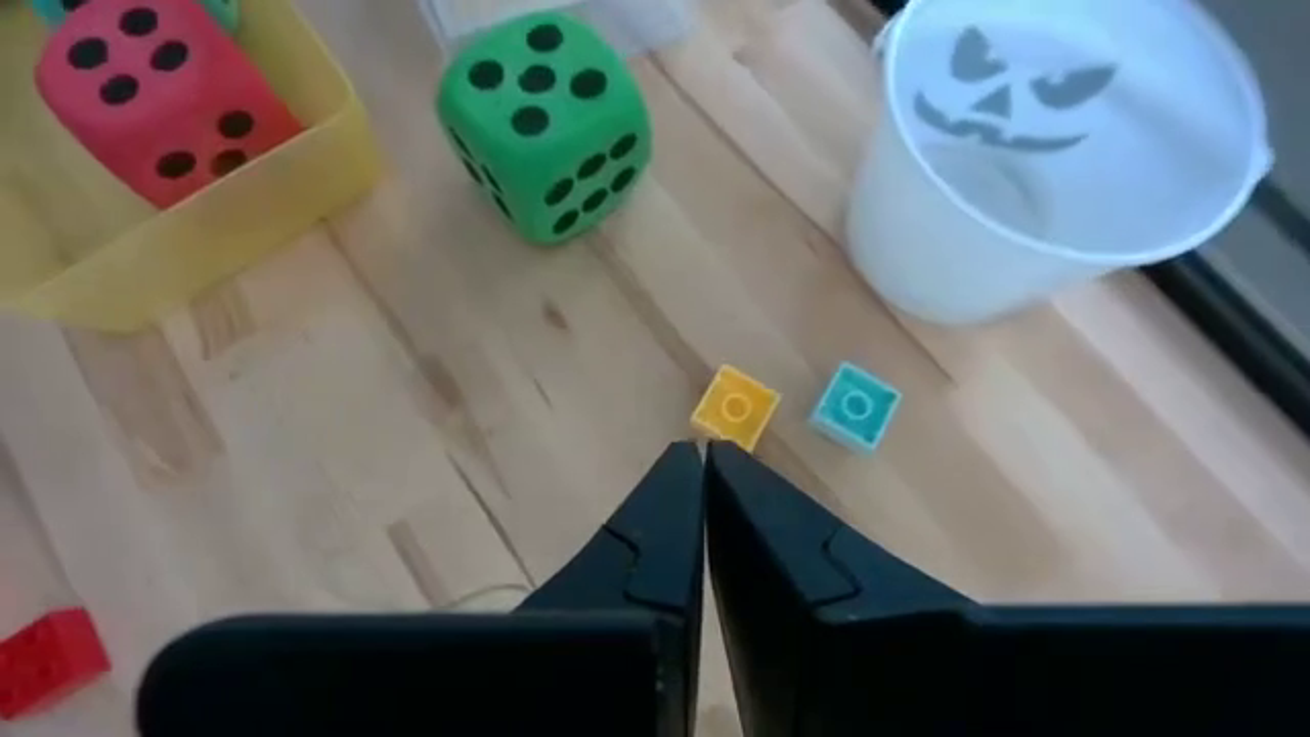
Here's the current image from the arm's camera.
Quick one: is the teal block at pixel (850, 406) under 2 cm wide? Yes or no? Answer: No.
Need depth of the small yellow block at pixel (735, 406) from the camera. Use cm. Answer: 32.0 cm.
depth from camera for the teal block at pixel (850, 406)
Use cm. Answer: 32.6 cm.
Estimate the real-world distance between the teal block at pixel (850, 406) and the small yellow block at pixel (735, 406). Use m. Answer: 0.057 m.
